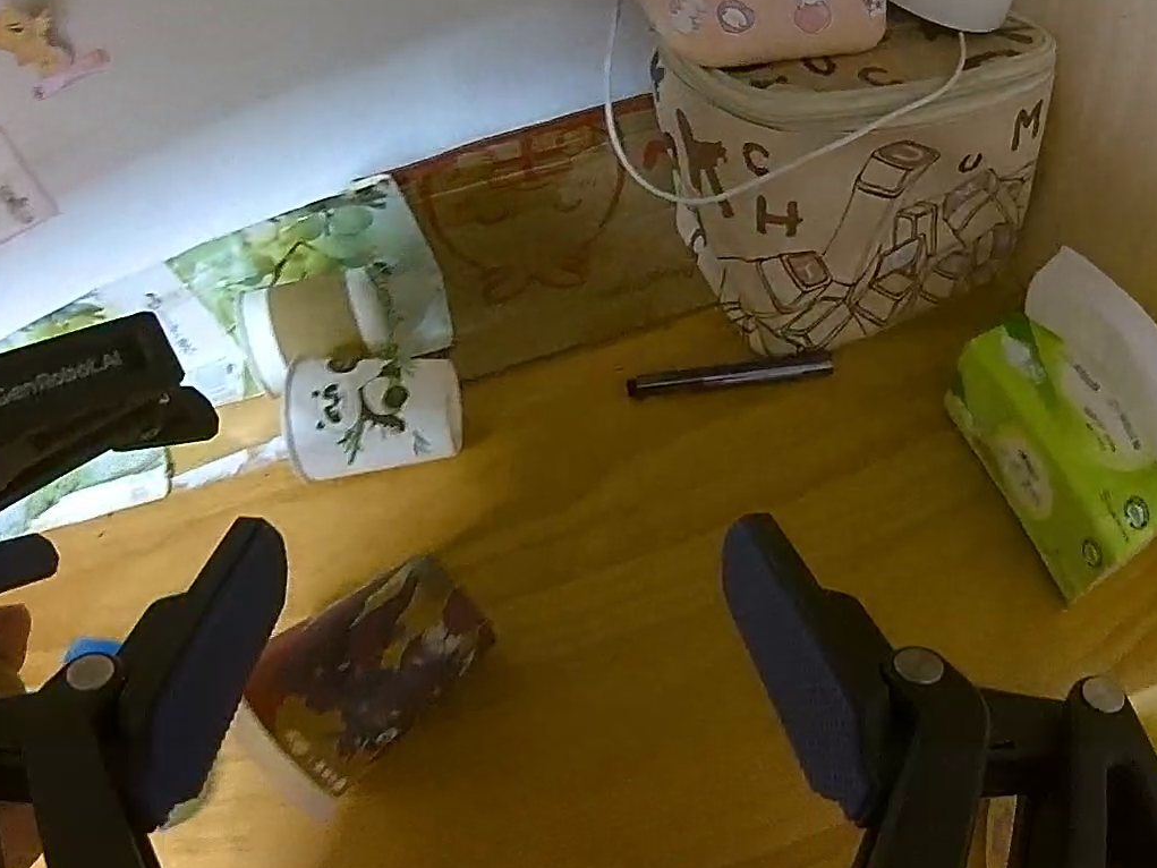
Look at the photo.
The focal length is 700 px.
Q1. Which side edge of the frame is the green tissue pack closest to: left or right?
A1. right

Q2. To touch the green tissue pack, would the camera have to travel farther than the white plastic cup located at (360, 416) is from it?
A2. no

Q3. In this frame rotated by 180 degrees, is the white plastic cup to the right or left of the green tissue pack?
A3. right

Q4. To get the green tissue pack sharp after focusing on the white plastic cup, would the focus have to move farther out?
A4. no

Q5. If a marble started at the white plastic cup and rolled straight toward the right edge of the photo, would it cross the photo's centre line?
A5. yes

